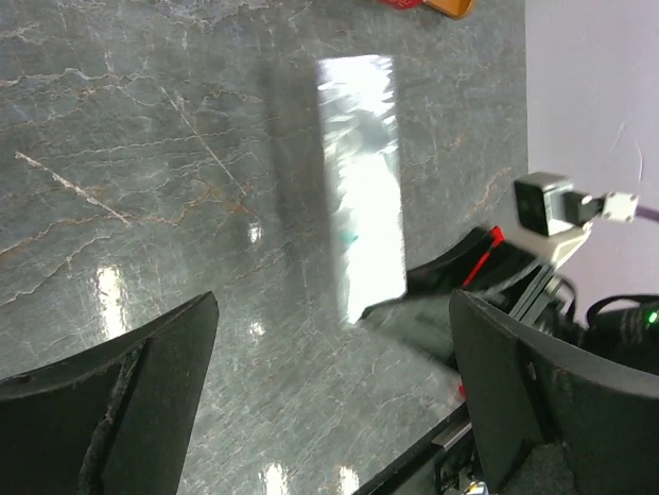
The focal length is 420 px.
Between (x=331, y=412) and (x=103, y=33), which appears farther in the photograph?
(x=331, y=412)

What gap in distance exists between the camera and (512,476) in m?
0.096

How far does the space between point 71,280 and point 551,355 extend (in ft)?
0.806

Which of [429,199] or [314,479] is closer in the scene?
[314,479]

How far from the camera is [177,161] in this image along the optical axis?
0.280 metres

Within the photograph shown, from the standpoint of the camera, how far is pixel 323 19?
372 mm

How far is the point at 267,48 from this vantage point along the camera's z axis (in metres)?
0.330

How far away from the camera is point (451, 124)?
0.542 m

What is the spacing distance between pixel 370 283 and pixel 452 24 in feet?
1.413

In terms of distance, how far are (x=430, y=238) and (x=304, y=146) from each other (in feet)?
0.730

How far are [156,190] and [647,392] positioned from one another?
0.271 metres

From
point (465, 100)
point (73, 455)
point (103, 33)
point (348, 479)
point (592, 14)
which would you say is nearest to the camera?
point (73, 455)

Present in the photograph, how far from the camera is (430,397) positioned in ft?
1.703

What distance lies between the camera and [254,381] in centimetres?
32.9

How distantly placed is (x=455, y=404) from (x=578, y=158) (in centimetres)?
47.9

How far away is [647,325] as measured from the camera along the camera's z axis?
0.863 ft

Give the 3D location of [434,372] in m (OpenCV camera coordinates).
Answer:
(0.134, 0.159, 0.527)

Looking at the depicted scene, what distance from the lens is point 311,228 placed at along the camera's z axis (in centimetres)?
36.8

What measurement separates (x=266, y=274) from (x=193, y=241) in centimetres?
6.8

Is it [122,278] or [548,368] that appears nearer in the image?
[548,368]

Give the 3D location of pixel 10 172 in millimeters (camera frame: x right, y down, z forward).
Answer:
(-165, -39, 216)

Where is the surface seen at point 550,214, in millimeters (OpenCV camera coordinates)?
(154, -23, 286)

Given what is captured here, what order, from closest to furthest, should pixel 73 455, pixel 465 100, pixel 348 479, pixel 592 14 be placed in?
pixel 73 455
pixel 348 479
pixel 465 100
pixel 592 14
